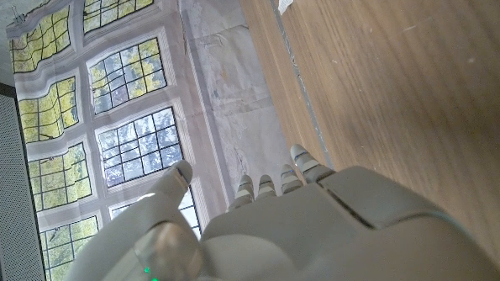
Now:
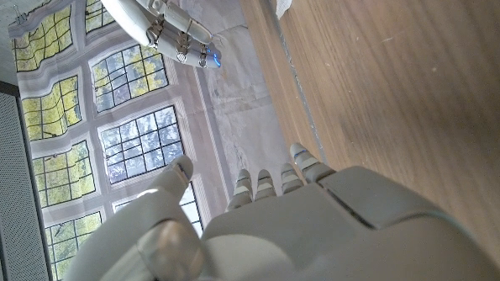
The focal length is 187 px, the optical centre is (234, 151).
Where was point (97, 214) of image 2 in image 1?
[93, 218]
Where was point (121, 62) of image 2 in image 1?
[119, 63]
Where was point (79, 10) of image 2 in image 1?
[77, 11]
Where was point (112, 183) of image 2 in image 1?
[109, 187]
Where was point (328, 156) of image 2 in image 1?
[333, 159]
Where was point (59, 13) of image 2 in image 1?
[57, 14]
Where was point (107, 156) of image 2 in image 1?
[105, 159]
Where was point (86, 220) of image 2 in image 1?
[82, 225]
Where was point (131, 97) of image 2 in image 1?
[129, 98]
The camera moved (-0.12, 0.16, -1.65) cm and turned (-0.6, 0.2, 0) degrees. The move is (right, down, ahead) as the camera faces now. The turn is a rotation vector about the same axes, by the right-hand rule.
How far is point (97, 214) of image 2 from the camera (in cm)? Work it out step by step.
Match in image 1: (93, 218)
Lens distortion: small, but non-square pixels can throw off triangulation
Depth by eye ≈ 61.5 cm
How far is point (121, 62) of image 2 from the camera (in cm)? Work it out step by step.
Match in image 1: (119, 63)
Lens distortion: small, but non-square pixels can throw off triangulation
Depth by eye ≈ 63.7 cm
